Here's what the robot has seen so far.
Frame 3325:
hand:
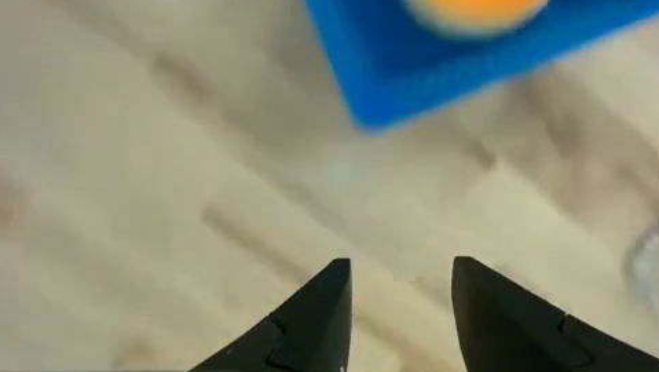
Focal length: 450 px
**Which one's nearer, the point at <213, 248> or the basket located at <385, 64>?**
basket located at <385, 64>

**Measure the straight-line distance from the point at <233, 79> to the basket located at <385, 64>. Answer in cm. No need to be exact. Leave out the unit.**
8

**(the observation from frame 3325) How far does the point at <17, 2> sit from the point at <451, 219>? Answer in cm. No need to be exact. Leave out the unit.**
26

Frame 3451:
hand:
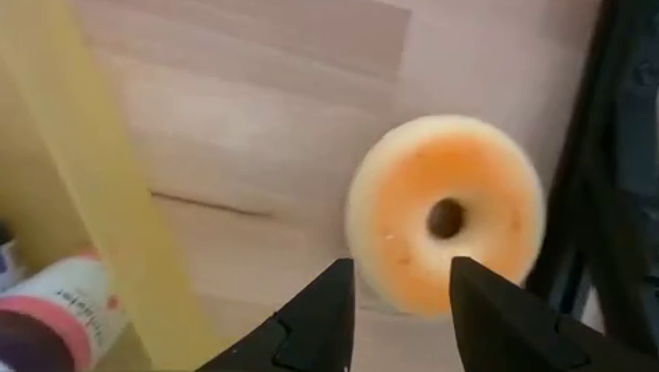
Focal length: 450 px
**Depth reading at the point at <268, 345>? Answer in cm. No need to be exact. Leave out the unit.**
7

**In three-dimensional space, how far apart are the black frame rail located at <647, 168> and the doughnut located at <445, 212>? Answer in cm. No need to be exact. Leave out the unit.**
8

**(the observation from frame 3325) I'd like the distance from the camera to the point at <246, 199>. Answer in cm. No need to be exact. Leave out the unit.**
27

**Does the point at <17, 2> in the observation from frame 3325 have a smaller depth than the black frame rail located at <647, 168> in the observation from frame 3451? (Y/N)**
N

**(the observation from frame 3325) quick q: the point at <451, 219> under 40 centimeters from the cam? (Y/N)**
Y

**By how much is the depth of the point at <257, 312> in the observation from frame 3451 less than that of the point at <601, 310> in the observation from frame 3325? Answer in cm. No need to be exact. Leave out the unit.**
7

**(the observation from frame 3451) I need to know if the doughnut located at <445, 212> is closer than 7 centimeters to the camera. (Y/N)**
N

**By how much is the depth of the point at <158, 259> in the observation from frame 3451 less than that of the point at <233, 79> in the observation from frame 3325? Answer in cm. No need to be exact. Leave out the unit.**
6

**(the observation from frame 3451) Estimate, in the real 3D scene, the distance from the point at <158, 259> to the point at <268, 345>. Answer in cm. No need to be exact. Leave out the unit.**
13

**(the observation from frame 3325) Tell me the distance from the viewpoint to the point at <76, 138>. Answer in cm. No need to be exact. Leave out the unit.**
26

